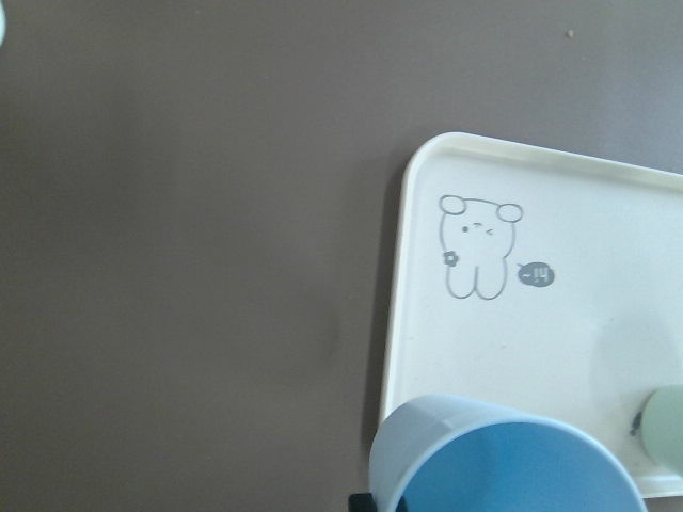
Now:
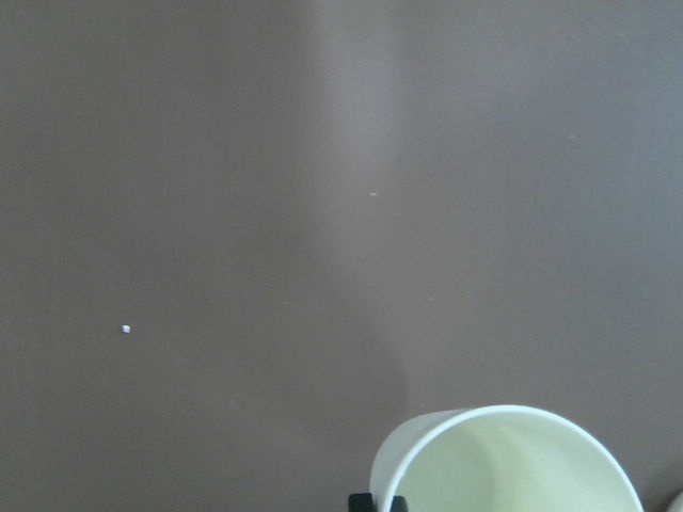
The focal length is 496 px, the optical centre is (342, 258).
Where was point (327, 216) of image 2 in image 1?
out of view
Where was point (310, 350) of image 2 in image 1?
out of view
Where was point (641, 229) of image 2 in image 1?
out of view
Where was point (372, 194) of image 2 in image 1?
out of view
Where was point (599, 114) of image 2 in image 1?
out of view
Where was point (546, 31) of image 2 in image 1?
out of view
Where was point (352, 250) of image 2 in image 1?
out of view
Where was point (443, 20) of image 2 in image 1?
out of view
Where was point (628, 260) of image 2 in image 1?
out of view
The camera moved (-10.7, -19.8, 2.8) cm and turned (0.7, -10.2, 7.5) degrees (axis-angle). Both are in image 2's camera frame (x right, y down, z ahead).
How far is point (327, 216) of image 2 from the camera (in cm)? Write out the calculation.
In image 1: out of view, so can't triangulate
Depth by eye ≈ 25.8 cm
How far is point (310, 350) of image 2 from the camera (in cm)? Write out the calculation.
In image 1: out of view, so can't triangulate
Depth by eye ≈ 25.1 cm
